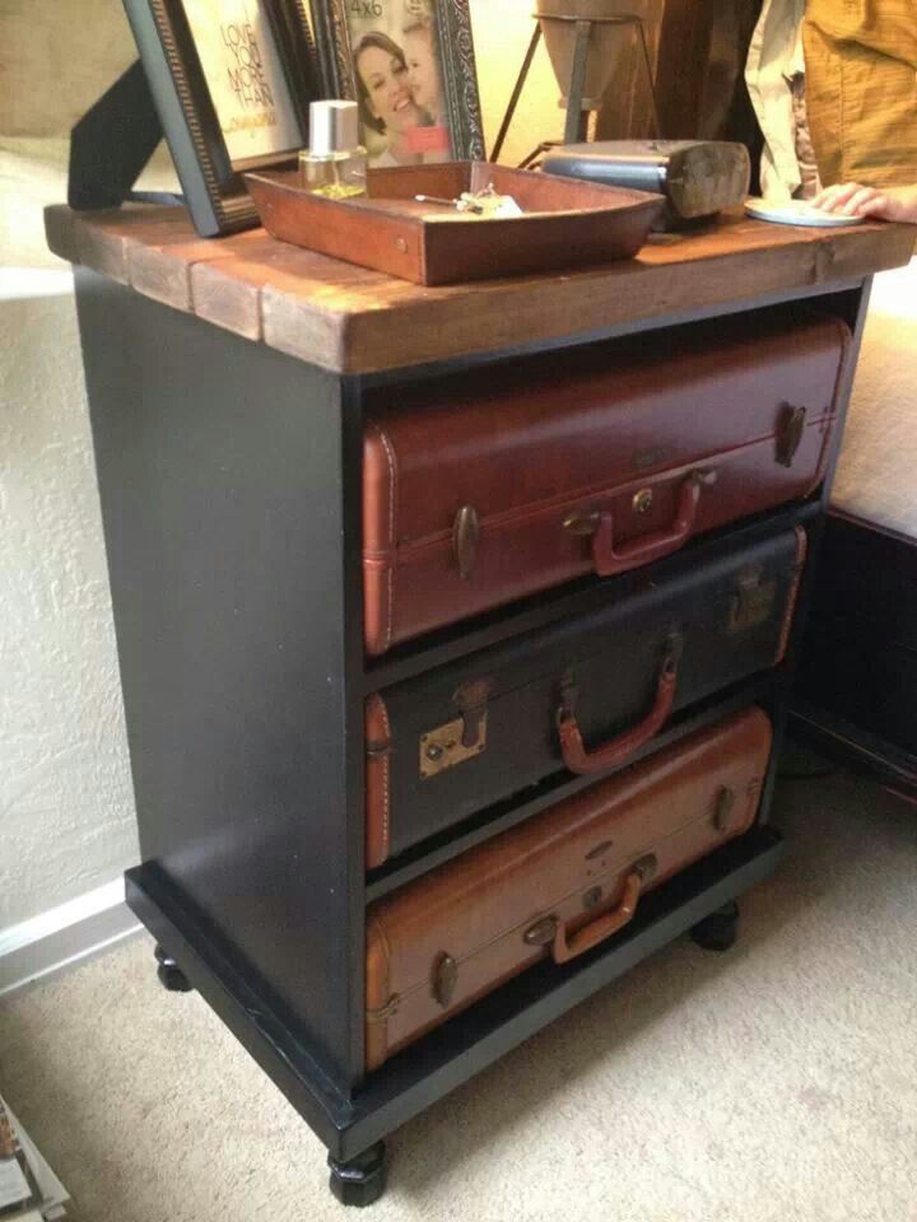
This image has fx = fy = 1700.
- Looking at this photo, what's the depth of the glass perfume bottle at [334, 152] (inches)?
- 59.2 in
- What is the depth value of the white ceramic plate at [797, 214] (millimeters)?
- 1669 mm
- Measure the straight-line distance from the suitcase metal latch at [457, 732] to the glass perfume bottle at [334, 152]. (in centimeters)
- 53.3 cm
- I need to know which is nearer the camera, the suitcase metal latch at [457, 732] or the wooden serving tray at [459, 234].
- the wooden serving tray
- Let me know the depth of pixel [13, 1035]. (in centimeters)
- 190.5 cm
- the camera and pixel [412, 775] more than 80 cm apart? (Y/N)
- Y
